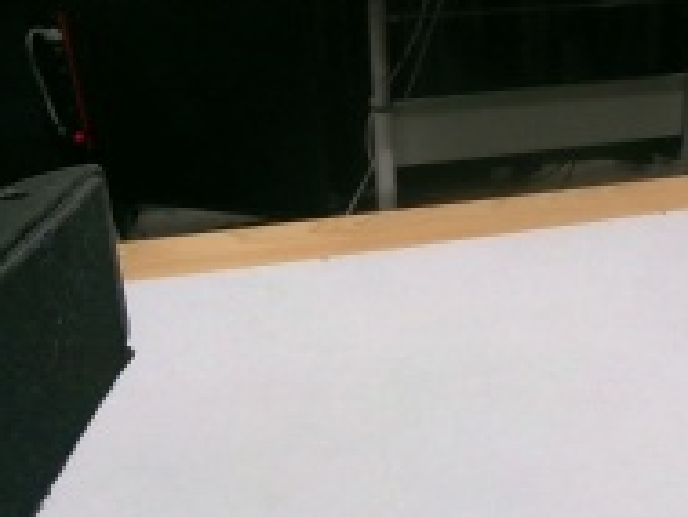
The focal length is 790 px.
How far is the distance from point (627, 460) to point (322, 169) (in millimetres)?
1934

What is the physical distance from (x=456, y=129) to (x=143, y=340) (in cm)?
162.2

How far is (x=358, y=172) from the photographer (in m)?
2.251

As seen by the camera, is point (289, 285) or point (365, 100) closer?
point (289, 285)

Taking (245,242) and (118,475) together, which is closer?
(118,475)

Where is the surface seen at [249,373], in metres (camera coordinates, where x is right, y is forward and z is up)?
(-0.040, 0.345, -0.049)

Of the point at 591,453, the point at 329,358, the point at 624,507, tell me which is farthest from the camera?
the point at 329,358

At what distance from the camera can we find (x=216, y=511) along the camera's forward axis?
0.270 m

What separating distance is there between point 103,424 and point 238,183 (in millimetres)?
1899

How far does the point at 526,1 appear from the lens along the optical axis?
2197mm

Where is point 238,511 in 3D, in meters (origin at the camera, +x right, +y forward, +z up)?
(-0.034, 0.269, -0.084)

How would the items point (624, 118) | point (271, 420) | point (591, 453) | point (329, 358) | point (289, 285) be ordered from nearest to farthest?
point (591, 453) → point (271, 420) → point (329, 358) → point (289, 285) → point (624, 118)

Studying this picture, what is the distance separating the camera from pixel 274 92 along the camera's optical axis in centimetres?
208.1

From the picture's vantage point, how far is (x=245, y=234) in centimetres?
52.3

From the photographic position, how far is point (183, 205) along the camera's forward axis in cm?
222.6

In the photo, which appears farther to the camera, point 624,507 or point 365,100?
point 365,100

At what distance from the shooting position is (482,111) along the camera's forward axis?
6.227ft

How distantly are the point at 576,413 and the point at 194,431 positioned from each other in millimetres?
146

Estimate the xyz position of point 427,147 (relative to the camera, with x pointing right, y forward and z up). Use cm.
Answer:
(20.9, 193.1, 27.4)

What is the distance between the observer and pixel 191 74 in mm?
2069

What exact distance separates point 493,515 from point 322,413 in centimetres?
8.5

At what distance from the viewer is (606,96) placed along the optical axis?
74.96 inches

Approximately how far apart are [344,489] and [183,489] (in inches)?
2.19
